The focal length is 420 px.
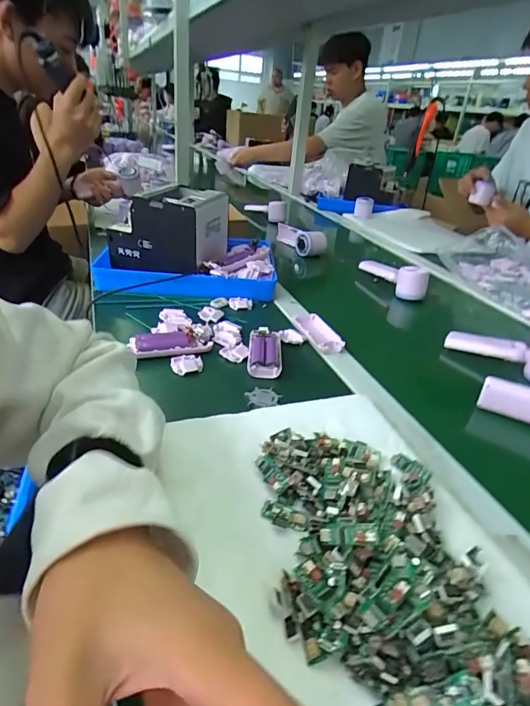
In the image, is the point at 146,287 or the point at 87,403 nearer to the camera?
the point at 87,403

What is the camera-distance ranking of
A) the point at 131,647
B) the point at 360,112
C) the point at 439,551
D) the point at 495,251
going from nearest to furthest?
the point at 131,647 < the point at 439,551 < the point at 495,251 < the point at 360,112

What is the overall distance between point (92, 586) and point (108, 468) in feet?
0.209

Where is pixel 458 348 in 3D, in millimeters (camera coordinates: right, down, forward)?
(293, -7, 636)

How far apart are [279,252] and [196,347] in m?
0.608

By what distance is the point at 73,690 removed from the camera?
0.152 meters

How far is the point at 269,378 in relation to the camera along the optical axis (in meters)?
0.533

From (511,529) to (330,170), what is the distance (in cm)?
146.9

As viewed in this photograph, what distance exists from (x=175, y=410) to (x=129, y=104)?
2582 mm

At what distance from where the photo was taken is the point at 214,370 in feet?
1.772

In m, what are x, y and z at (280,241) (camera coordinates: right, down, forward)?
(0.041, -0.286, 1.073)

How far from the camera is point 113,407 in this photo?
11.05 inches

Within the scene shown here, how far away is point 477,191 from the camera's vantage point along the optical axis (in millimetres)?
1118

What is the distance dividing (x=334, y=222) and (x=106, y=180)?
2.354 feet

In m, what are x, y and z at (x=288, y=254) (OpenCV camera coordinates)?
(0.059, -0.252, 1.079)

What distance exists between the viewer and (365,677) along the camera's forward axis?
0.248 meters

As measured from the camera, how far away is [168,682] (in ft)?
0.508

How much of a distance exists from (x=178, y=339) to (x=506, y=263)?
0.867 meters

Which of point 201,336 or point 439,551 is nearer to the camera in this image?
point 439,551

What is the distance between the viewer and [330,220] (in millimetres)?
1410

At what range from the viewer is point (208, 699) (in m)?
0.152

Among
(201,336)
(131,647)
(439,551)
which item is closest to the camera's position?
(131,647)

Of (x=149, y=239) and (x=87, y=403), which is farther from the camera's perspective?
(x=149, y=239)
